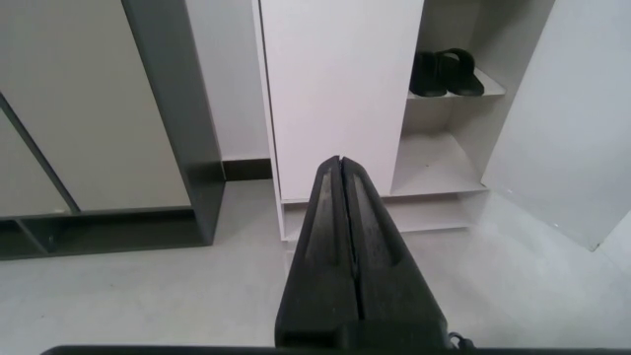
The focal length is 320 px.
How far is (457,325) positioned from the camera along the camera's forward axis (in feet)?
2.13

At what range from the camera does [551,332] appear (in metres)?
0.65

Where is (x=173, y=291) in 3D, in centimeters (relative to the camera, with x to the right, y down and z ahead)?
(-31.5, 24.0, 70.1)

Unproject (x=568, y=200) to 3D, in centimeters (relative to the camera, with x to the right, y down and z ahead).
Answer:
(46.9, 3.4, 59.0)

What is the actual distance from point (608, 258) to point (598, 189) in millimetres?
359

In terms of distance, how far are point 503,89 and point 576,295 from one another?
0.48 meters

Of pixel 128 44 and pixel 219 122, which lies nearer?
pixel 128 44

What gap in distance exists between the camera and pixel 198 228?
0.74 metres

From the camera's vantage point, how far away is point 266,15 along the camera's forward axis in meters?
0.47

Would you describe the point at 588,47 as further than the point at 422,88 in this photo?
No

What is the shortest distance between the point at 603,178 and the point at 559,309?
0.31m

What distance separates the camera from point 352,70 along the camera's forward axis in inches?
20.95

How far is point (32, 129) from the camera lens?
21.77 inches

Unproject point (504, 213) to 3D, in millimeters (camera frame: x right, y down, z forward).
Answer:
(490, 81, 828)

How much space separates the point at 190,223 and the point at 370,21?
0.61 metres

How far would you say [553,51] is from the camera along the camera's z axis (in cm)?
53.4

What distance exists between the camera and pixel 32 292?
0.70m

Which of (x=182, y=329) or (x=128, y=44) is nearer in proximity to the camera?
(x=128, y=44)

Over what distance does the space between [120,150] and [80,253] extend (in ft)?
1.15

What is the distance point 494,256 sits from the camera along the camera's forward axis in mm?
767

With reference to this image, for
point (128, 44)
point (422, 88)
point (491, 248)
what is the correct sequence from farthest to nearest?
1. point (491, 248)
2. point (422, 88)
3. point (128, 44)

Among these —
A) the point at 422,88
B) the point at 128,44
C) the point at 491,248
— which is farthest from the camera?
the point at 491,248

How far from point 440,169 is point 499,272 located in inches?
10.81
